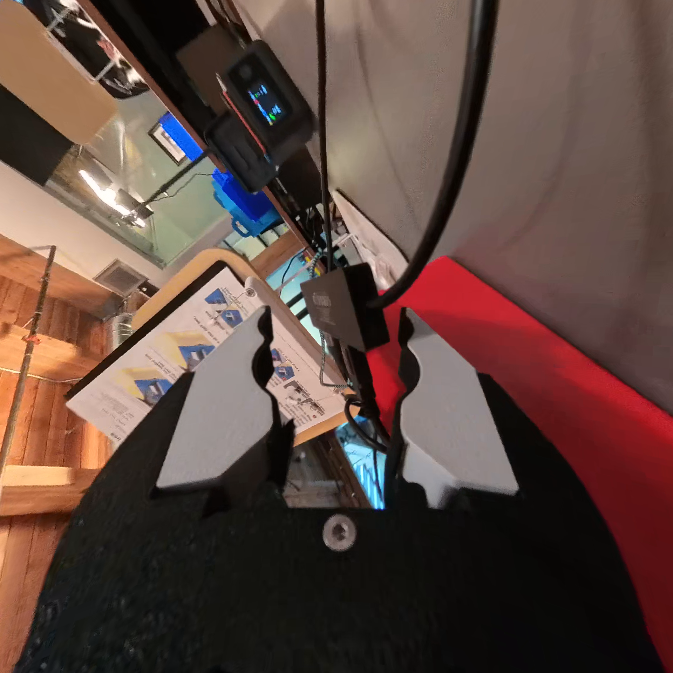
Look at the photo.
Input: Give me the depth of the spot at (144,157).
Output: 116.4 in
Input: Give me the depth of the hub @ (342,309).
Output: 4.5 in
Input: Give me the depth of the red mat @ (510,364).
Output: 5.8 in
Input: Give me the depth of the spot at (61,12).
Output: 45.9 in
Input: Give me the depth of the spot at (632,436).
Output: 4.6 in
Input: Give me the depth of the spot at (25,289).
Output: 121.3 in
